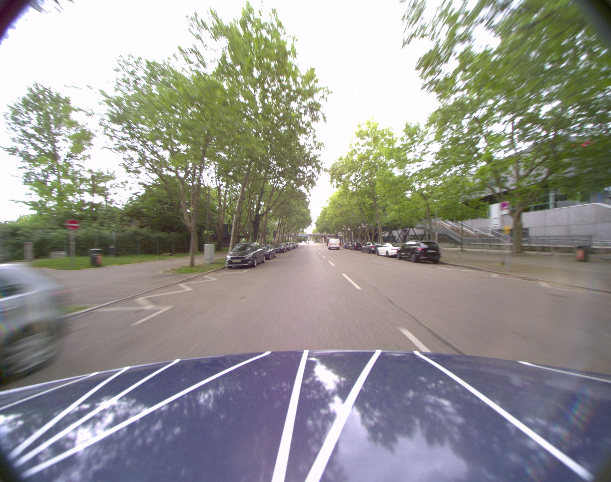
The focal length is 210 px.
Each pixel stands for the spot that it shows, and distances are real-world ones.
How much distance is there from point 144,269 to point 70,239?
8.47m

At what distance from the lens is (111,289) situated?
317 inches

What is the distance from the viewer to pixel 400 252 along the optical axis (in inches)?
706

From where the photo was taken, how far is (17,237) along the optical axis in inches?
643

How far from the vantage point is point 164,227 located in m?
28.2

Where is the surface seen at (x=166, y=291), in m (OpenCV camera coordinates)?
(-5.15, 1.75, 7.86)

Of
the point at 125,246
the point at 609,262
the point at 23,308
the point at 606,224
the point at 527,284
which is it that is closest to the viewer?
the point at 23,308

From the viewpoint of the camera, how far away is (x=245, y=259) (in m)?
12.6

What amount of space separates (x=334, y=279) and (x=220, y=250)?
95.1 ft

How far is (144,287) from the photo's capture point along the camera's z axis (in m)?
8.43

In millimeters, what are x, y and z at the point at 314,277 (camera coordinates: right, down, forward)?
(324, 1466, 9202)

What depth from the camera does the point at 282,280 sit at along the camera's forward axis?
9326mm

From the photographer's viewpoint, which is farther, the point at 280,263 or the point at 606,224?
the point at 606,224

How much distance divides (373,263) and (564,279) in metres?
8.16

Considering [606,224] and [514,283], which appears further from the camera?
[606,224]

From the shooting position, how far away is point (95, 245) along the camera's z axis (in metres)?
16.4

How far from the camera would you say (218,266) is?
48.6ft

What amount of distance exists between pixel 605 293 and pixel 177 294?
1412 centimetres

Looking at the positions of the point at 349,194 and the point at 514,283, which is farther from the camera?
the point at 349,194

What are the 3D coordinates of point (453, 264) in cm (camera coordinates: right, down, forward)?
(976, 142, 1423)

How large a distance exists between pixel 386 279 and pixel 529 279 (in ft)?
21.4

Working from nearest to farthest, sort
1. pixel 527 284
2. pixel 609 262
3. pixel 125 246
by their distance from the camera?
pixel 527 284, pixel 609 262, pixel 125 246

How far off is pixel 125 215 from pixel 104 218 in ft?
5.13
